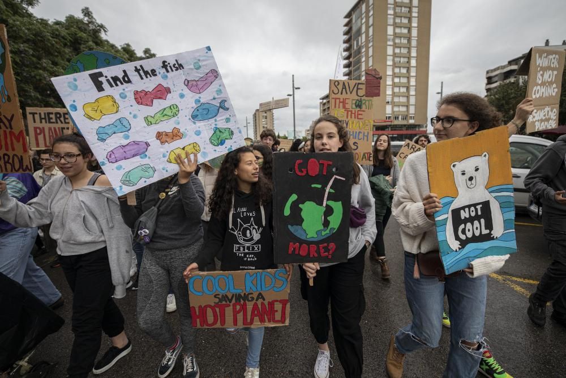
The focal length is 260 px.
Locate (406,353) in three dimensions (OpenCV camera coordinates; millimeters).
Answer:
(940, 1248, 1954)

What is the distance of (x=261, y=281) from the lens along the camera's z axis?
175cm

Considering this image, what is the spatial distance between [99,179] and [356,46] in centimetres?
7031

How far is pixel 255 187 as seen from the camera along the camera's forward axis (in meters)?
2.01

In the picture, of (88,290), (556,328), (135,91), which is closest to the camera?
(135,91)

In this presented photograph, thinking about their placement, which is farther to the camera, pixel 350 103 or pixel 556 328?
pixel 350 103

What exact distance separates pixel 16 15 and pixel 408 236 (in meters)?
14.6

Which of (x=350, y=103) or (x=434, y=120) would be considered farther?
(x=350, y=103)

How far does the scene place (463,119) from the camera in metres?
1.67

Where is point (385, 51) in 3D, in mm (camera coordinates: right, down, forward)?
(21150, -28356, 53219)

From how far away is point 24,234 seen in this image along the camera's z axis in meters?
2.53

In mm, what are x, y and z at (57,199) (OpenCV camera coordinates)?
(-1782, 85, 2031)

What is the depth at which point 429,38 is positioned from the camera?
5512 cm

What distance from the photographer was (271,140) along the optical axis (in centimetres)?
577

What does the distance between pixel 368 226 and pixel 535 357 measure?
6.17 feet

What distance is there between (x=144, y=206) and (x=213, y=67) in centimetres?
120

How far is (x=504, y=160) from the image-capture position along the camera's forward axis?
1487mm

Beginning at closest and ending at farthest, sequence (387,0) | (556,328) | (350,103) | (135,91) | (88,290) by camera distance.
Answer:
1. (135,91)
2. (88,290)
3. (556,328)
4. (350,103)
5. (387,0)

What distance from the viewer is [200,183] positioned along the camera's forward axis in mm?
2119

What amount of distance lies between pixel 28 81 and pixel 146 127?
10996mm

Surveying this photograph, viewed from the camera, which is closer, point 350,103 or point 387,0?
point 350,103

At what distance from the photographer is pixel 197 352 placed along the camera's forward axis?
7.86 ft

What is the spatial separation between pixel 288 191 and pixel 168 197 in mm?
1056
